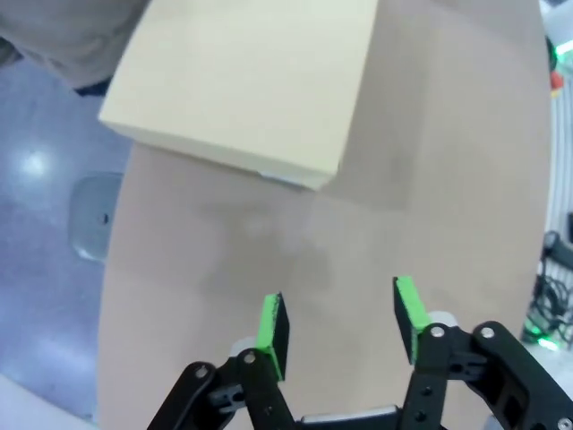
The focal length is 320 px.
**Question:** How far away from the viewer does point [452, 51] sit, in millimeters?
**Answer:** 389 mm

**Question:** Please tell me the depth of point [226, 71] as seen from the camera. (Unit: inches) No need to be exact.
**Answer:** 10 in

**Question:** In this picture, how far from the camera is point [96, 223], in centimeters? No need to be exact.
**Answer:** 84 cm

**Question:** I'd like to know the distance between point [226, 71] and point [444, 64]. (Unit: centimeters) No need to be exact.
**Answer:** 32 cm

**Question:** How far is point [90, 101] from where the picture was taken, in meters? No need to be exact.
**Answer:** 1.23 m

